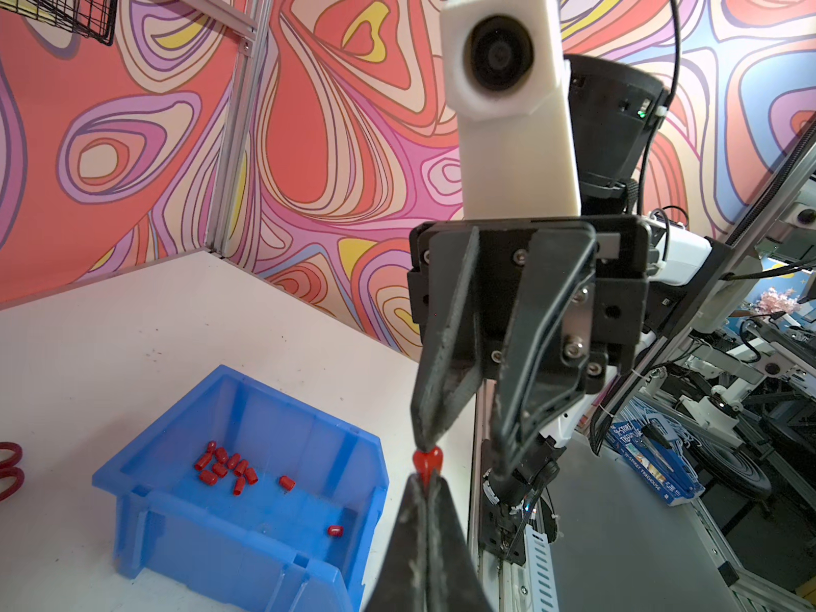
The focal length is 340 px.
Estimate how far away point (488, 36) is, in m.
0.123
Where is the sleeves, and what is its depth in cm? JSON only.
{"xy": [220, 469], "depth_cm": 40.2}
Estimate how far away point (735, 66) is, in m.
0.578
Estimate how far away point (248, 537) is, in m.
0.275
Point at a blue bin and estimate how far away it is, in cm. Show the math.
Position in the image: (206, 541)
Opposite edges: (116, 454), (375, 527)
Size in the image = √((375 - 116)² + (527 - 454)²) = 269 px
Actual size ≈ 24.8 cm
Distance = focal length × actual size / size in the image = 340 × 24.8 / 269 = 31.3 cm
